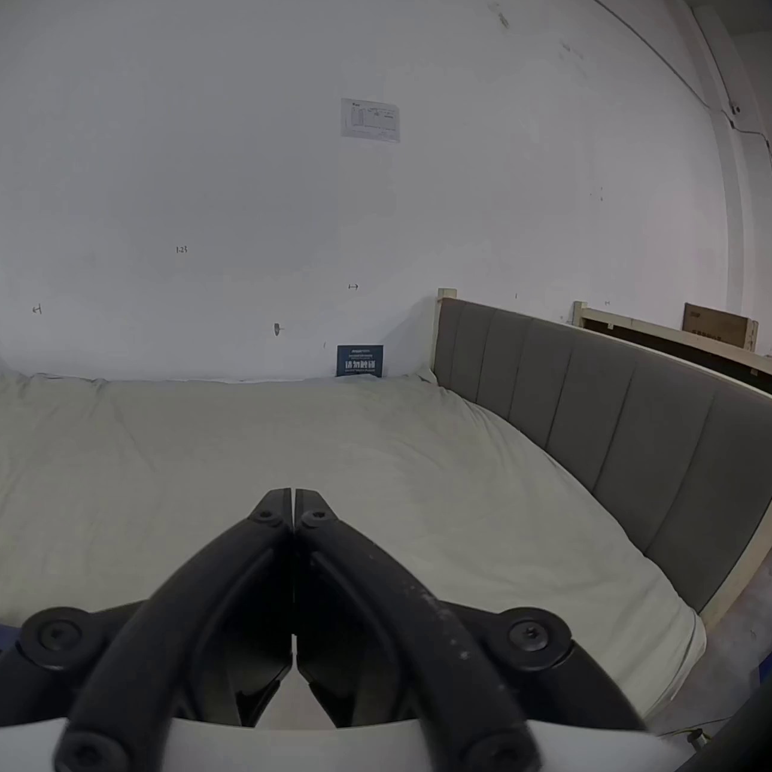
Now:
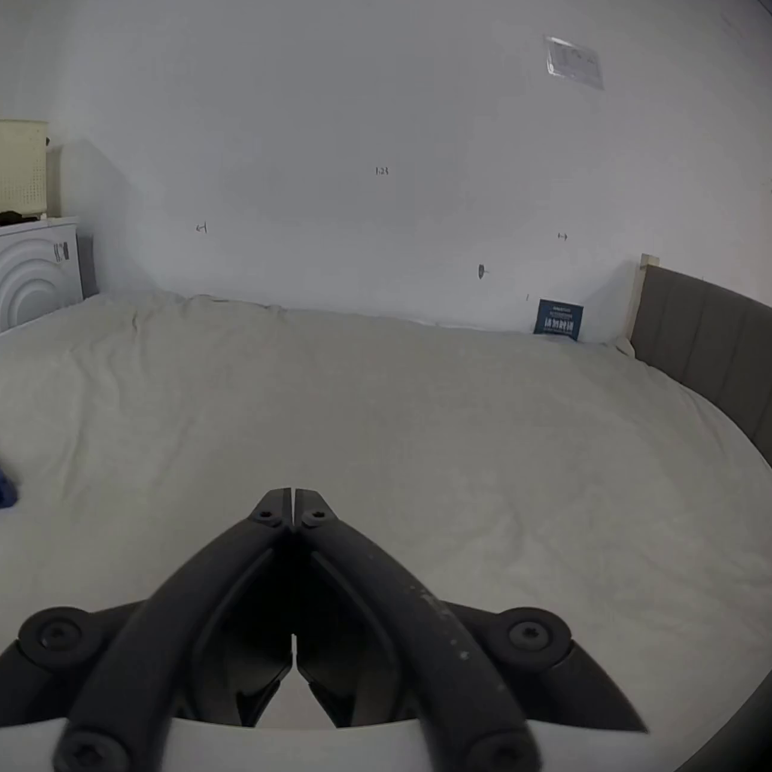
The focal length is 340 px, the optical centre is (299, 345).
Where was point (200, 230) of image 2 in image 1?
[36, 312]
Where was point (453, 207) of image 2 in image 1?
[246, 275]
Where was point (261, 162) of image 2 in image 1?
[81, 247]
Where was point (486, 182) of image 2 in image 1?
[275, 248]
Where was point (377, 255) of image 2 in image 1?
[183, 325]
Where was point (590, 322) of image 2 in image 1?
[392, 358]
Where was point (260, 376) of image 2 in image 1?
[67, 449]
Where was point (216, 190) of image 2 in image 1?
[46, 274]
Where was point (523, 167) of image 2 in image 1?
[310, 229]
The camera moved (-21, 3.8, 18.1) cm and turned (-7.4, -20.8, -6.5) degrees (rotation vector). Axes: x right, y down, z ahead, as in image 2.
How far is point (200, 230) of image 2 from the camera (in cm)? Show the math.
In image 1: (36, 312)
Lens distortion: too large to triangulate
Estimated depth ~ 119.8 cm
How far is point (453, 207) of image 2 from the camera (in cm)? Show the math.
In image 1: (246, 275)
Lens distortion: too large to triangulate
Estimated depth ~ 93.4 cm
